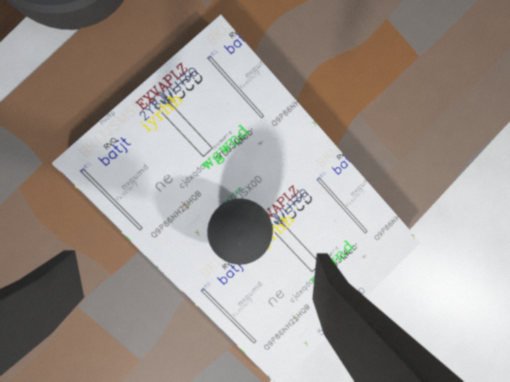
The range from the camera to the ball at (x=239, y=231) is 14.5 cm.
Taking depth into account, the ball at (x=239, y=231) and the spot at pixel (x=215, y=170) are 5.4 cm apart.
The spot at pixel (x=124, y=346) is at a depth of 19.4 cm.
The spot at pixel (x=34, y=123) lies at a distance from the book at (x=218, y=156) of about 12.7 cm.
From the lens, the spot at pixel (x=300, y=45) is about 20.2 cm away.
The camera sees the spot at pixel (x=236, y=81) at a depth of 18.2 cm.
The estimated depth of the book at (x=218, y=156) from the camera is 18.2 cm.
